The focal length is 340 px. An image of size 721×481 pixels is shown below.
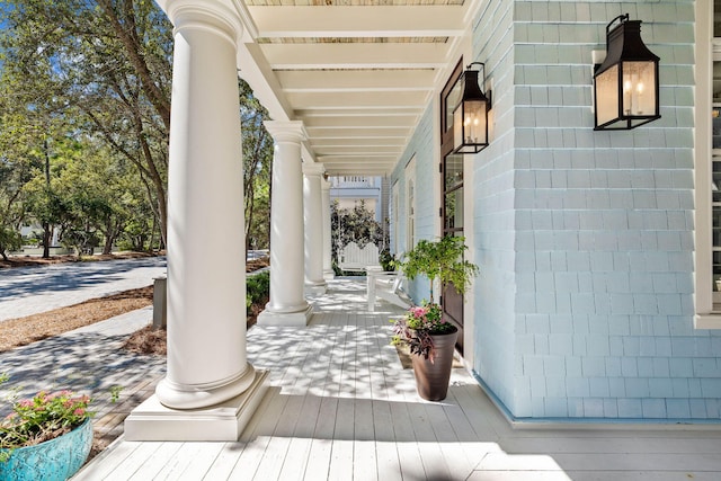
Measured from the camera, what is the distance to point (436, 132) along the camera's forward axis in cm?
430

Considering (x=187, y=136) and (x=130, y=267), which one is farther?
(x=130, y=267)

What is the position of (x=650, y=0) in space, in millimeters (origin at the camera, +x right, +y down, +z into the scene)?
(1836, -1519, 2178)

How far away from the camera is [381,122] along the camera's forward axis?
564 cm

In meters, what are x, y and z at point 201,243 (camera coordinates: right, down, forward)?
(-0.97, 0.02, 2.09)

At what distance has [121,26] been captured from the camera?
4.16 metres

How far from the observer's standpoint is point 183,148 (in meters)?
2.08

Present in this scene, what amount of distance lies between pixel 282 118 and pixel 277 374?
3.27 m

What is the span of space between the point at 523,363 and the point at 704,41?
233cm

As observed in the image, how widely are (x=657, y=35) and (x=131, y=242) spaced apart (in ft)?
118

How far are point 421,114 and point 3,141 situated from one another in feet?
23.6

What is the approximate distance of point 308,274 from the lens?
24.6 ft

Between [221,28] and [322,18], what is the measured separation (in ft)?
3.48

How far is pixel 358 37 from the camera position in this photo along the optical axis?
10.9 feet

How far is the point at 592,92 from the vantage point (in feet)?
7.16

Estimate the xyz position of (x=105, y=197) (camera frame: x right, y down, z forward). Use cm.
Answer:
(-1524, -256, 2055)

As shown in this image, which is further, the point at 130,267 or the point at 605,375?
the point at 130,267

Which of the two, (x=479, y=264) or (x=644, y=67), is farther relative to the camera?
(x=479, y=264)

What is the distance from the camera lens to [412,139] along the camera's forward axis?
6.23 m

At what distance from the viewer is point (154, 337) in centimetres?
411

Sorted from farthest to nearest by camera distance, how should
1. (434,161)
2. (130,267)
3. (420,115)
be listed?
(130,267) → (420,115) → (434,161)

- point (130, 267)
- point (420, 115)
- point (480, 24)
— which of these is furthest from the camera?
point (130, 267)

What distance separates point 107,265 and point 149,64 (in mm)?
16862
